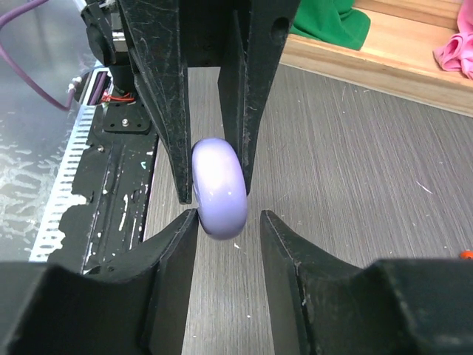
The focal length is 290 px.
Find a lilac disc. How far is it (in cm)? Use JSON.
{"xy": [217, 174], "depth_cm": 12.0}
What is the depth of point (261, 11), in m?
0.105
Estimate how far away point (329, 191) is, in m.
0.391
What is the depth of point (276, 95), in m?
0.476
